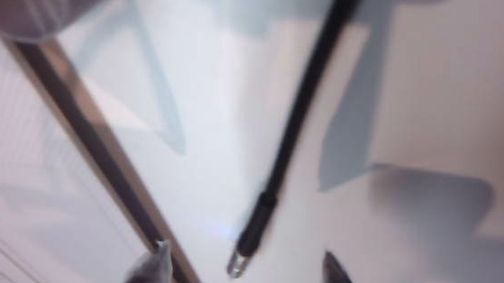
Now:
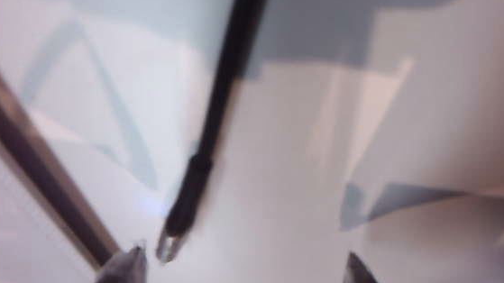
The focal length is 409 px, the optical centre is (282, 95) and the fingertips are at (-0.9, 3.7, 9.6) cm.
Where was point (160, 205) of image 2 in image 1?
[231, 229]
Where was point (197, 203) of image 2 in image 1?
[263, 231]
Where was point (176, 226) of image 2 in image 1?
[245, 249]
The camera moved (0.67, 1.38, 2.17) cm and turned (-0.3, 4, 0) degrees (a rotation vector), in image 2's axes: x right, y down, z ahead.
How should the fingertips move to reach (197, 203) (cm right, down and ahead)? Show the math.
Same point in image 1: (263, 231)
Lens distortion: small
Without the rotation = (263, 231) rotated by (0.3, -4, 0) degrees = (234, 229)
Disparity in x = 234 - 197 = 37 px
Pixels from centre = 234 - 282 = -48 px
Depth = (focal length * move right - pixels from centre * move ahead) / disparity = (409 * 0.67 - (-48) * 2.17) / 37 = (274.03 - (-104.16)) / 37 = 378.19 / 37 = 10.2 cm
Right of the camera = (x - centre x) * depth / focal length = (197 - 282) * 10.2 / 409 = -2.1 cm
Down from the camera = (y - centre y) * depth / focal length = (203 - 95) * 10.2 / 409 = 2.7 cm
Offset = (right, down, depth) - fingertips = (-2.1, 2.7, 10.2) - (-0.9, 3.7, 9.6) = (-1.2, -1.0, 0.6) cm
Is that point where the fingertips would close? maybe
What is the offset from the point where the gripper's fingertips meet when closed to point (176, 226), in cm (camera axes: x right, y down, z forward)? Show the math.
Same point in image 1: (245, 249)
Lens distortion: small
Without the rotation = (245, 249) rotated by (0.3, -4, 0) degrees = (216, 248)
Disparity in x = 216 - 176 = 40 px
Pixels from centre = 216 - 282 = -66 px
Depth = (focal length * move right - pixels from centre * move ahead) / disparity = (409 * 0.67 - (-66) * 2.17) / 40 = (274.03 - (-143.22)) / 40 = 417.25 / 40 = 10.4 cm
Right of the camera = (x - centre x) * depth / focal length = (176 - 282) * 10.4 / 409 = -2.7 cm
Down from the camera = (y - centre y) * depth / focal length = (226 - 95) * 10.4 / 409 = 3.3 cm
Offset = (right, down, depth) - fingertips = (-2.7, 3.3, 10.4) - (-0.9, 3.7, 9.6) = (-1.8, -0.4, 0.8) cm
Is that point where the fingertips would close? maybe
